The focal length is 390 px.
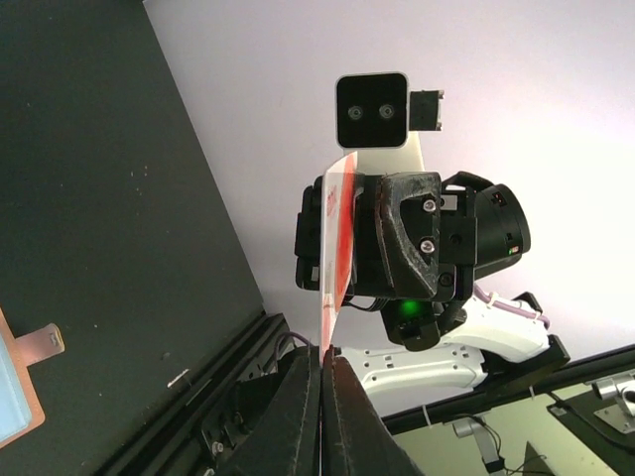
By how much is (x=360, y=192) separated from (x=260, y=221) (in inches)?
24.19

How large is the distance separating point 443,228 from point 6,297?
12.24 inches

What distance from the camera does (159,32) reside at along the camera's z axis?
31.85 inches

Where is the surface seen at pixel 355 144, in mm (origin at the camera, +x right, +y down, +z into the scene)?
(22, -58, 232)

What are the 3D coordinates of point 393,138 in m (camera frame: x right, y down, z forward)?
(0.044, -0.060, 0.227)

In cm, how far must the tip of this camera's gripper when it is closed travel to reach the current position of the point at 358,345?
73.3

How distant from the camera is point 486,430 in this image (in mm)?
765

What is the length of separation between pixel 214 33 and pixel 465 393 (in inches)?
35.01

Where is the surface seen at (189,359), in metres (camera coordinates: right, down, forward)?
(-0.156, 0.143, 0.469)

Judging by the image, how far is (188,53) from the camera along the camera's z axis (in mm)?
803

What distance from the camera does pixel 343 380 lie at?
7.8 centimetres

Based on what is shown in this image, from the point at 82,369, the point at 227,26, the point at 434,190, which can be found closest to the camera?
the point at 434,190

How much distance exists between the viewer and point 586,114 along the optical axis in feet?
2.247

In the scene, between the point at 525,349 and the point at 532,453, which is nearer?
the point at 525,349

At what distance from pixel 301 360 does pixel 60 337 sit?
0.824 ft

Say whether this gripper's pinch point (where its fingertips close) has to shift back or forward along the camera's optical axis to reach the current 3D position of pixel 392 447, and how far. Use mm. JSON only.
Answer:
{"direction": "back", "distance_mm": 39}

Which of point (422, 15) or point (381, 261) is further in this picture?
point (422, 15)

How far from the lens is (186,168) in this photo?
644 millimetres

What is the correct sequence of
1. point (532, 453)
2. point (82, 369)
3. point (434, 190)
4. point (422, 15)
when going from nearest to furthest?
point (434, 190) → point (82, 369) → point (422, 15) → point (532, 453)

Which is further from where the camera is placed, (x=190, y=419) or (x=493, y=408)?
(x=493, y=408)

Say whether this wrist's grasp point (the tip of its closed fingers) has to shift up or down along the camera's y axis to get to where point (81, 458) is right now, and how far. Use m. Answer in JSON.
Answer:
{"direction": "down", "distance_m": 0.134}

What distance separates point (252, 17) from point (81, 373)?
724 mm

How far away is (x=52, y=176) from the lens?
36.7 cm

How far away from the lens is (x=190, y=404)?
44.2 centimetres

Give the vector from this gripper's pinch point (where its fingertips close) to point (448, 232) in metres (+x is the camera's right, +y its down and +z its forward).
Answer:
(0.071, -0.038, 0.117)

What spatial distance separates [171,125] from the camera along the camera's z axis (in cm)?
65.0

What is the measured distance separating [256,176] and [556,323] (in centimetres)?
65.6
